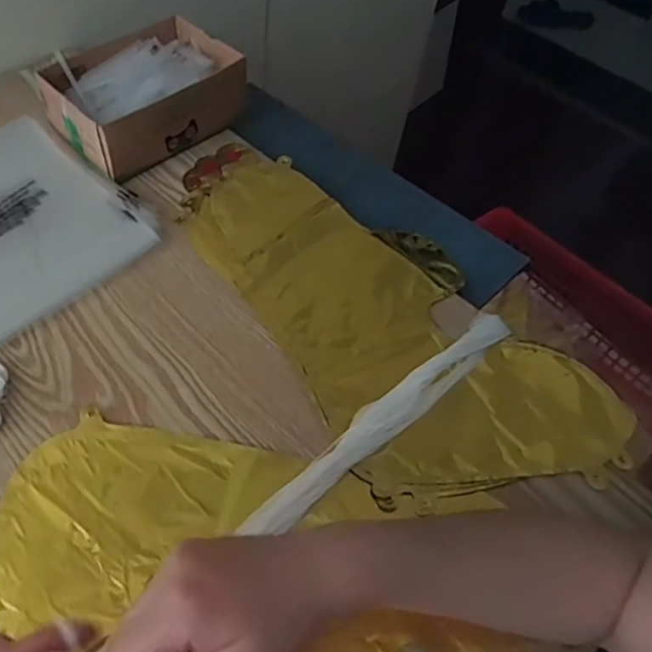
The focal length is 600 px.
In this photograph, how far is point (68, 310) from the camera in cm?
50.0

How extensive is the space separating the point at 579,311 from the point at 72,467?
0.886 metres

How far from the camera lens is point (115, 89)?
59.8 cm

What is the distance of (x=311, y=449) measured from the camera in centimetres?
45.6

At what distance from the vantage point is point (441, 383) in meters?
0.495

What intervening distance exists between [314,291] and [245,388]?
4.37 inches

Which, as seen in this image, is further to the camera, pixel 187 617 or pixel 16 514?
pixel 16 514

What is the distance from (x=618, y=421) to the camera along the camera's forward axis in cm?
51.3

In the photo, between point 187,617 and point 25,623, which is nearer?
point 187,617

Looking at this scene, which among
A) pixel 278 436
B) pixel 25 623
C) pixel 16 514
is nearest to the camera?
pixel 25 623

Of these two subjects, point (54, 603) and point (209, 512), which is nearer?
point (54, 603)

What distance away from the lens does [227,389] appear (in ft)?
1.568

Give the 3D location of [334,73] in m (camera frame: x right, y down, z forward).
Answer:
(0.014, -0.599, 1.457)

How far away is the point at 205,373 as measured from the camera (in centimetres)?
48.3

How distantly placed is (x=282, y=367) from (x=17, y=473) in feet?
0.713

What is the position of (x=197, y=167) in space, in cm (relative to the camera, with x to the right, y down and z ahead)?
(-13.6, -16.6, 62.2)

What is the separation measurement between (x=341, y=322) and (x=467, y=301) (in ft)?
0.405

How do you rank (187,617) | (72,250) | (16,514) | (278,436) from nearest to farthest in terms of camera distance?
(187,617) → (16,514) → (278,436) → (72,250)

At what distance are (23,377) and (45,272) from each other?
10.7 cm

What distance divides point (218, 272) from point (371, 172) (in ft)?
0.751

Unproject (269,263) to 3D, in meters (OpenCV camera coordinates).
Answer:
(-0.053, -0.056, 0.547)

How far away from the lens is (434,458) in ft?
1.532

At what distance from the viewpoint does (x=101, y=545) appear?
390mm
